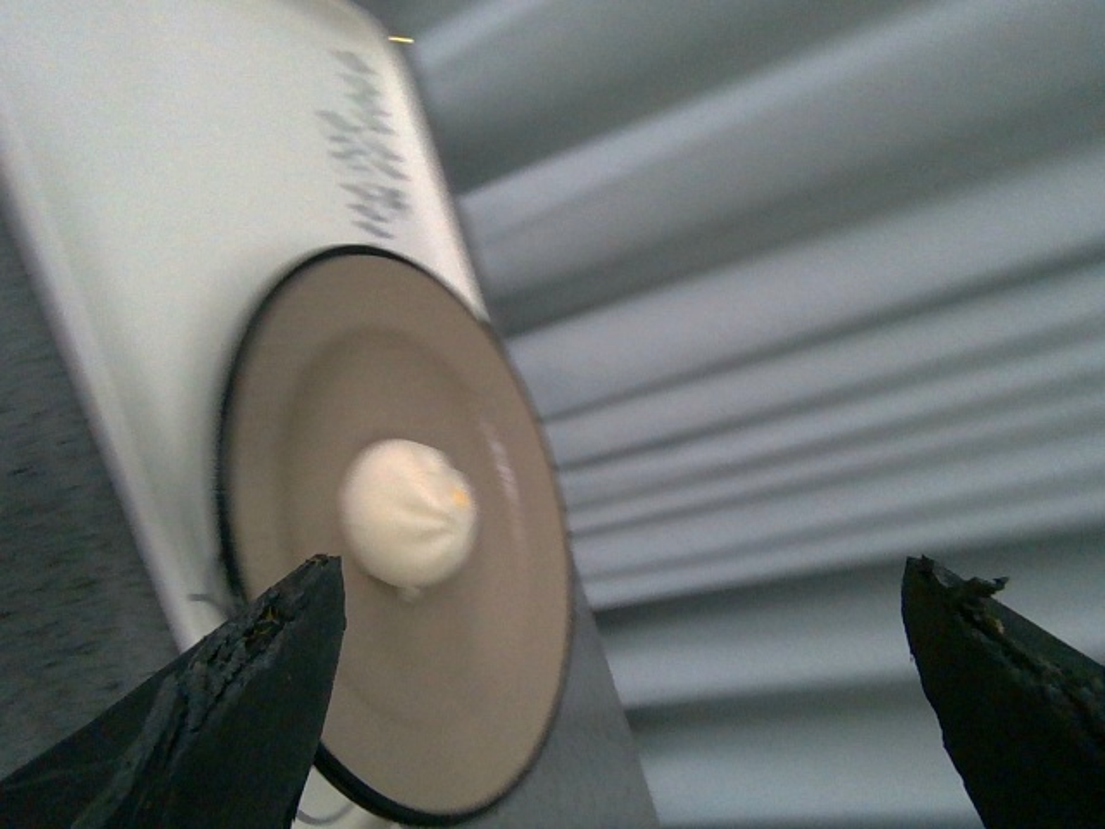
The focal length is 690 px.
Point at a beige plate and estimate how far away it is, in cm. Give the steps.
Pixel: (363, 353)
Edges: (286, 280), (513, 782)
Size in pixels = sqrt((513 - 286)^2 + (782 - 280)^2) = 551 px
True size: about 20.3 cm
Depth = focal length * true size / size in pixels = 690 * 20.3 / 551 = 25.4 cm
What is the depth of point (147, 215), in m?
0.239
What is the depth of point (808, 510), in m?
0.438
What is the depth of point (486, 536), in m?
0.336
